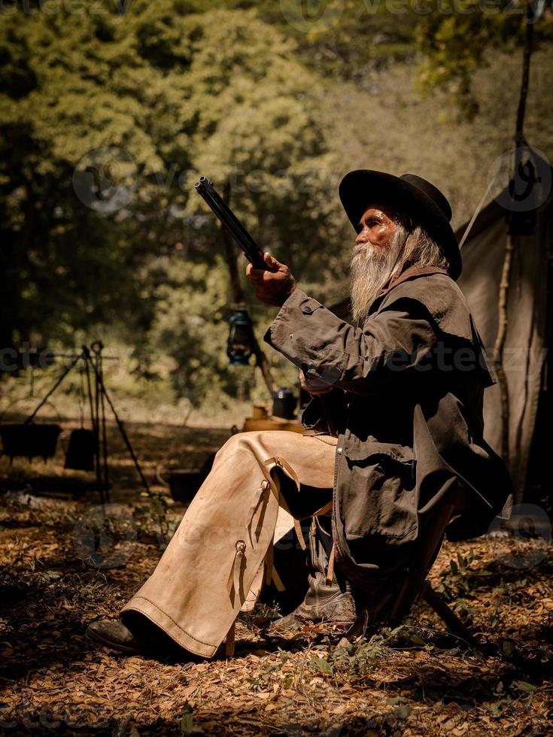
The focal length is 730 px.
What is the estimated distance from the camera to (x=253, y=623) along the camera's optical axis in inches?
123

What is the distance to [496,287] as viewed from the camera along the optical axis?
6012 mm

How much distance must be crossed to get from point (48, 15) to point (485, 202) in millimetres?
14534

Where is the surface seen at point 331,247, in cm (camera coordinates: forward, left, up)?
(1916, -144, 319)

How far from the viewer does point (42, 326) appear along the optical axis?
16.4 meters

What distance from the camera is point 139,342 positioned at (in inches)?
715

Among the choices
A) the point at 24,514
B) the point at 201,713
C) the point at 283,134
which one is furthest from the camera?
the point at 283,134

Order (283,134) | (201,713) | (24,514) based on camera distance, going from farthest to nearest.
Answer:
1. (283,134)
2. (24,514)
3. (201,713)

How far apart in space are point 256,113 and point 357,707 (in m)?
16.3

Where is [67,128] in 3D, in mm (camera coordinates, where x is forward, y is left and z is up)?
(16016, 4591, 5259)

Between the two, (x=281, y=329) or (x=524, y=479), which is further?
(x=524, y=479)

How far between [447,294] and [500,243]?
3621 millimetres

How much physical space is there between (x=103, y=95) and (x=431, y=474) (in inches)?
639

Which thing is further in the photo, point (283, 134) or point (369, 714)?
point (283, 134)

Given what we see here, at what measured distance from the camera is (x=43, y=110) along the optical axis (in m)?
15.9

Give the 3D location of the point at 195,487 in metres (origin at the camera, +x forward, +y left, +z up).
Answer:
(6.14, 0.68, -1.00)

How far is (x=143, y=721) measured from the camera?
229 cm

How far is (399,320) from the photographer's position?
8.45 ft

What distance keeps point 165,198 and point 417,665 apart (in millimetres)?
17113

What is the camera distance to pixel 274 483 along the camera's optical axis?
8.82ft

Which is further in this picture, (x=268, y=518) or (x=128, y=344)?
(x=128, y=344)

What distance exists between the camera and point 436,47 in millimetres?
8609

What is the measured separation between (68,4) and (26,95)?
8.28ft
